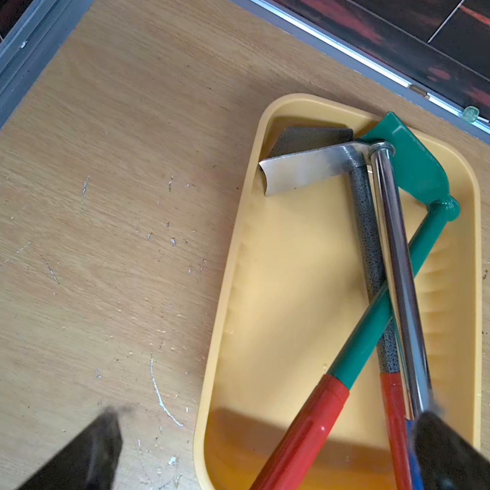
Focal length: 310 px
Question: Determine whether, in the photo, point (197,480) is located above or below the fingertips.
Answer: Below.

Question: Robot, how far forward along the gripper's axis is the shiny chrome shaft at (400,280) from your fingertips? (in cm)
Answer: 16.9cm.

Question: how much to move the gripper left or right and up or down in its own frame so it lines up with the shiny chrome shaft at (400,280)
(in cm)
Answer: Right 12.3cm, then down 5.5cm.

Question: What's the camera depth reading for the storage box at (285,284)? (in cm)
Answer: 33.6cm.

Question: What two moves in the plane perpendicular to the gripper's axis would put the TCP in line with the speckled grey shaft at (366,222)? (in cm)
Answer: Right 11.1cm, then down 3.2cm.

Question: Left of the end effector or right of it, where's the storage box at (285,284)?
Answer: Right.

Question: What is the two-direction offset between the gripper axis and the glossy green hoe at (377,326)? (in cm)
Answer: Right 10.4cm, then down 9.0cm.

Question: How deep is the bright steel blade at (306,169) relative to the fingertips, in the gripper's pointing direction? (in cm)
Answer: 26.4cm.

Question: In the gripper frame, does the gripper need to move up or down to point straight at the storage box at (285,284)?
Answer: Down.

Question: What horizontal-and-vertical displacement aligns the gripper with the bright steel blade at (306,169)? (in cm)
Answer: Right 4.9cm, then up 1.3cm.

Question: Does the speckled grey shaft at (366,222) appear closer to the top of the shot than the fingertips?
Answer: Yes.

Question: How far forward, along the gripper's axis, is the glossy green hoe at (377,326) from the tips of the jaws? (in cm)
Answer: 15.3cm.

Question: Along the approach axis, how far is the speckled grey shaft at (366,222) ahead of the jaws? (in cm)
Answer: 23.8cm.

